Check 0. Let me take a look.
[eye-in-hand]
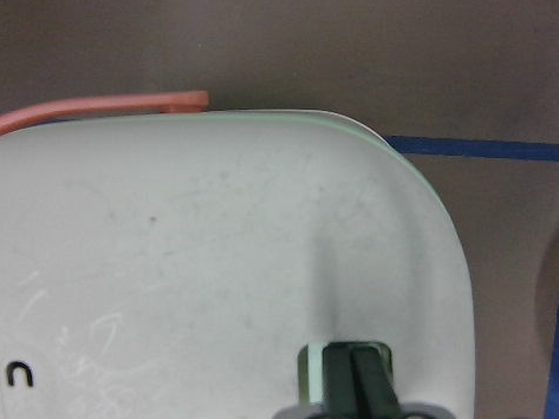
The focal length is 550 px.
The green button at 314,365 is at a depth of 151 millimeters.
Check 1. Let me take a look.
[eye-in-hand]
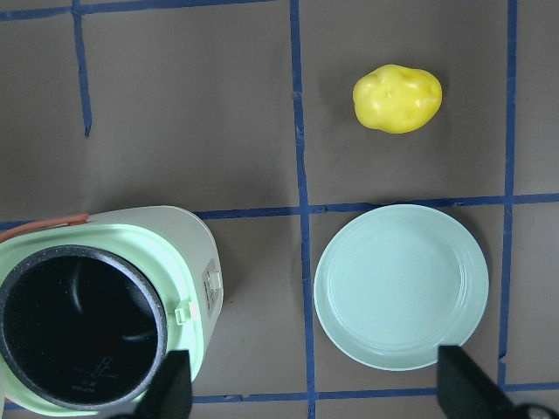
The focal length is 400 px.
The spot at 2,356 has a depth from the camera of 309 millimeters.
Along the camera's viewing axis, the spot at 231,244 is 488 millimeters out.
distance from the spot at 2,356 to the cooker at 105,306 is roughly 124 millimeters
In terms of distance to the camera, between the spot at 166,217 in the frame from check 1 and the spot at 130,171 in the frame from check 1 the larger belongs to the spot at 130,171 in the frame from check 1.
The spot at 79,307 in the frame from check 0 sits 158 millimeters from the camera.
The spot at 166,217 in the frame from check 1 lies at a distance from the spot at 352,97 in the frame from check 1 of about 244 millimeters.
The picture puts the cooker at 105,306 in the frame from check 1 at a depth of 430 millimeters.
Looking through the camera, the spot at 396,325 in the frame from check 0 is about 148 millimeters away.
